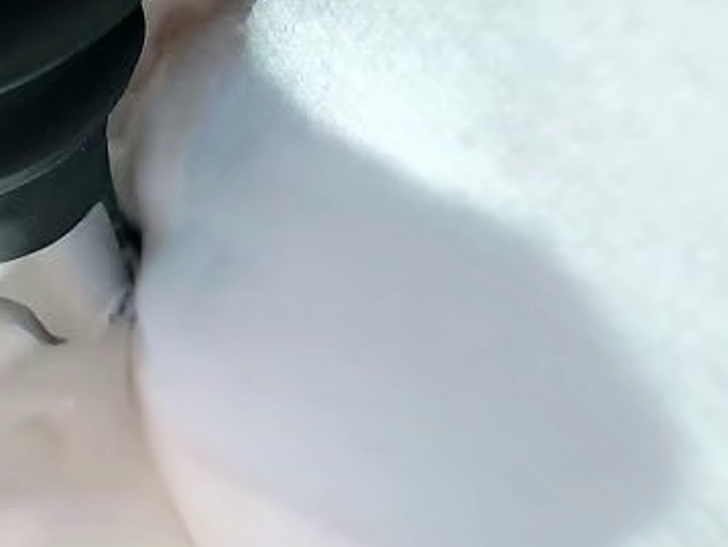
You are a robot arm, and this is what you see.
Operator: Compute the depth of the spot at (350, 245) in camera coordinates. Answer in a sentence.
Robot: I'd estimate 0.073 m.
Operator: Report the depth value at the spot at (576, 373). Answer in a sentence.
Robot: I'd estimate 0.068 m.
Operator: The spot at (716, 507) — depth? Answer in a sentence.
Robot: I'd say 0.066 m.
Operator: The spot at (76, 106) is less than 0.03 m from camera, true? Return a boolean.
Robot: false
